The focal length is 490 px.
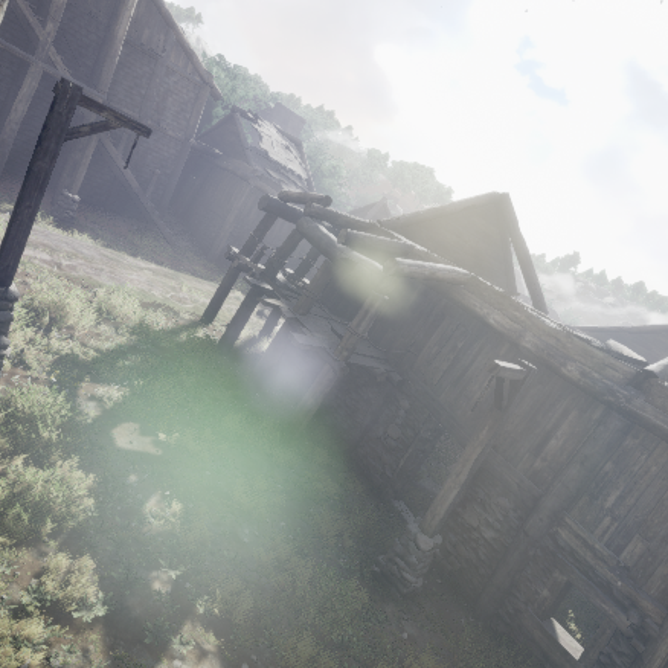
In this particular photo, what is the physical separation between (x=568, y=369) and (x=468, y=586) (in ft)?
15.8

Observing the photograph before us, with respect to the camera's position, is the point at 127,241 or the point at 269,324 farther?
the point at 127,241

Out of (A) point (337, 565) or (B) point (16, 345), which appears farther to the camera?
(B) point (16, 345)

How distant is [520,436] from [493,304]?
10.2 ft

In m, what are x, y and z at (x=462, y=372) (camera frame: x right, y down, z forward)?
(3.05, 0.89, 11.55)

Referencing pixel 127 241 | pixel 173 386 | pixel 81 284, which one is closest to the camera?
pixel 173 386

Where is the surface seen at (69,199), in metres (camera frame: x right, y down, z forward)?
(-10.30, -5.30, 18.85)

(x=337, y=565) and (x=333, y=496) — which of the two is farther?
(x=333, y=496)

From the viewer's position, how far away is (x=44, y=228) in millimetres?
17277

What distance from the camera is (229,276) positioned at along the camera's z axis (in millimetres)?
16893

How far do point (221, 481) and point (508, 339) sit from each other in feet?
22.3

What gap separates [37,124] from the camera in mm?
20921

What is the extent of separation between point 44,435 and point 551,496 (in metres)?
8.91

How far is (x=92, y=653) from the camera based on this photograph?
5.68 m

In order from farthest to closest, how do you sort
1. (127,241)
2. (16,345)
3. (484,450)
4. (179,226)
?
(179,226) > (127,241) > (16,345) > (484,450)

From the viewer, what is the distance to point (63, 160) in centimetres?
2208

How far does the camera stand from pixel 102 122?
8080 millimetres

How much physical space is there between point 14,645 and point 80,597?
0.85 m

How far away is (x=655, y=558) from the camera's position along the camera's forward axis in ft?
26.4

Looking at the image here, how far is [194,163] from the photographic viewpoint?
30279mm

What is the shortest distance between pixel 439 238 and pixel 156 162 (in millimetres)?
15660

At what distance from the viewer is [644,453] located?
8.52 meters

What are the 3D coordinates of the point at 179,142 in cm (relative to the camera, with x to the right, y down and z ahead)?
(-798, -994, 2484)
